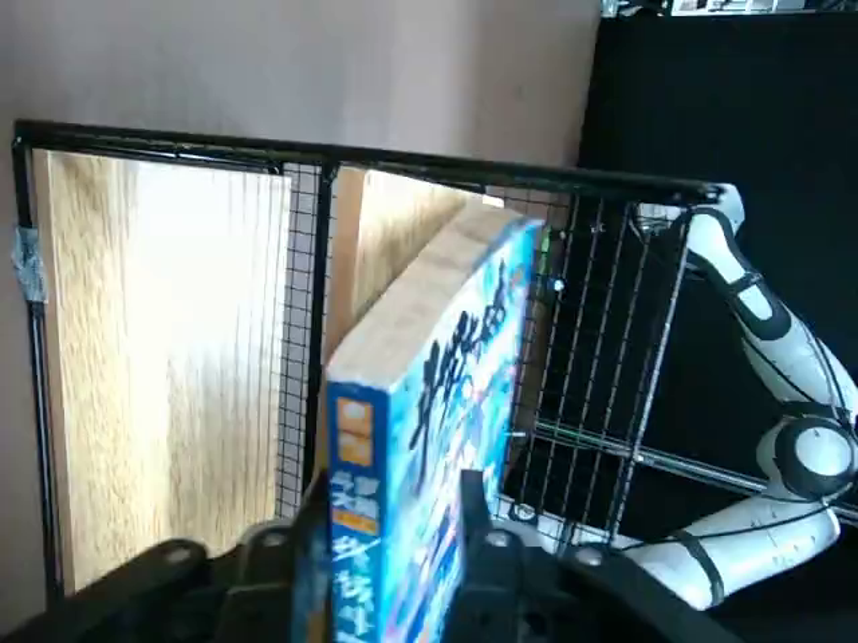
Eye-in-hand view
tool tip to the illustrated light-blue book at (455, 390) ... 3.7 centimeters.
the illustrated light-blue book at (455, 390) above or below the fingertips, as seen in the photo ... Above.
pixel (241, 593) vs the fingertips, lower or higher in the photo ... Lower.
